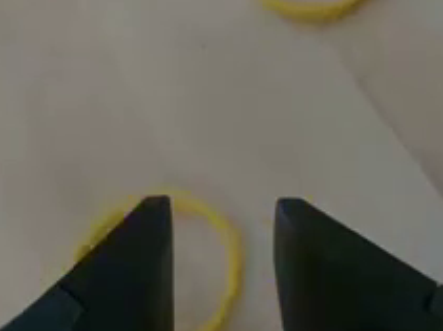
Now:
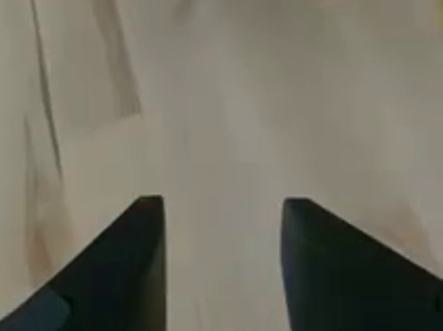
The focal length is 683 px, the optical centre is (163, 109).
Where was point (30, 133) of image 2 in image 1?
out of view
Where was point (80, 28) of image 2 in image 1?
out of view
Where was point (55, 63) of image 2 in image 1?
out of view
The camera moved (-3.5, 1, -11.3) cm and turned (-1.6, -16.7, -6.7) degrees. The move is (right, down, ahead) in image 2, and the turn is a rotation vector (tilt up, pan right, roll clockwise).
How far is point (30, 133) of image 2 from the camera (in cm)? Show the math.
Same point in image 1: out of view, so can't triangulate
Depth by eye ≈ 32.1 cm
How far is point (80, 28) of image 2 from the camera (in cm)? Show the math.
Same point in image 1: out of view, so can't triangulate
Depth by eye ≈ 33.4 cm
